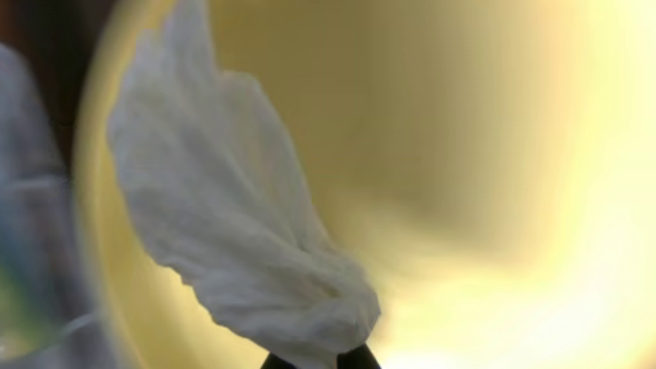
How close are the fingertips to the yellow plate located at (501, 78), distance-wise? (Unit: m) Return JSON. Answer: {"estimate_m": 0.088}
